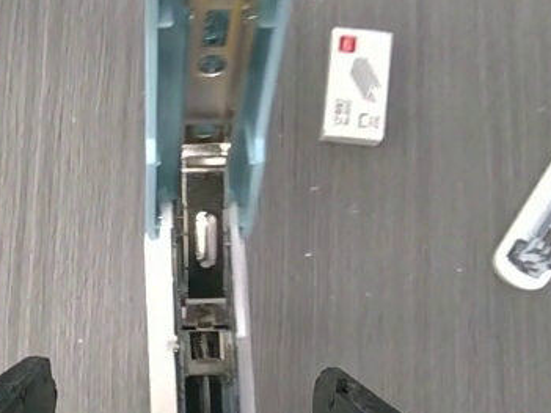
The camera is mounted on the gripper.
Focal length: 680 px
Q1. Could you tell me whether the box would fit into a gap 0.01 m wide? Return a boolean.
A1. False

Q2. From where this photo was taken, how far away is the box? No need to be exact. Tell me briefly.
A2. Close to 0.34 m.

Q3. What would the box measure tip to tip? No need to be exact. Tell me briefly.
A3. I'd say 0.06 m.

